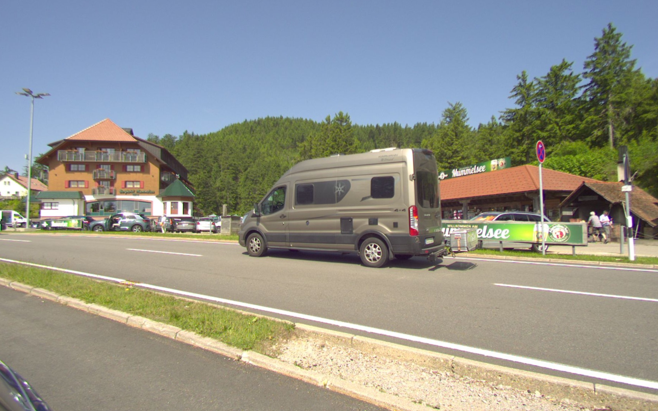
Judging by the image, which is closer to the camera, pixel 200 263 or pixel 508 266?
pixel 508 266

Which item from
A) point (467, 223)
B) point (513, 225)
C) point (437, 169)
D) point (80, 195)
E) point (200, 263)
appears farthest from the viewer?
point (80, 195)

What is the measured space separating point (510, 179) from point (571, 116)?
3258cm

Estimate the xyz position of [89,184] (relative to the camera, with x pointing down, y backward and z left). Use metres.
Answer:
(-3.67, -65.32, 42.56)

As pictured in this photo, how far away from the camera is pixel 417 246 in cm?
863

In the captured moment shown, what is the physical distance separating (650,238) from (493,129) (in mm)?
59332

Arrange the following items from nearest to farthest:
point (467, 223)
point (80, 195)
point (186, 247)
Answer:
1. point (467, 223)
2. point (186, 247)
3. point (80, 195)

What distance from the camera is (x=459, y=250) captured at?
8.11 m

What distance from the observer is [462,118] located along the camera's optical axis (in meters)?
70.0

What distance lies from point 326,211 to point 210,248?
6.37m

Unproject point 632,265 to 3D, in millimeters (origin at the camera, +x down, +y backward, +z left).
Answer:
(1312, -8795, -6911)

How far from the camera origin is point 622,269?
833cm

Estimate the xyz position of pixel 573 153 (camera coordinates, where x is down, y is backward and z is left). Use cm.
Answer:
(-538, -4095, -2611)

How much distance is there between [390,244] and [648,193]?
26.6 m

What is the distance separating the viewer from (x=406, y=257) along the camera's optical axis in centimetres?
817

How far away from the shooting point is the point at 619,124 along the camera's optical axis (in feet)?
192

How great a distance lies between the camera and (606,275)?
7.59 meters

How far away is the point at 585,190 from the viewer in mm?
25941

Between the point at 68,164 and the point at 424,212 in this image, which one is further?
the point at 68,164

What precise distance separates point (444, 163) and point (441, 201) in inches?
30.5

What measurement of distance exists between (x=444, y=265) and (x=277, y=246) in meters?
4.32

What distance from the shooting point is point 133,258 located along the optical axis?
1075 centimetres

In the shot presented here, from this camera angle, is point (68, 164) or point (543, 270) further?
point (68, 164)
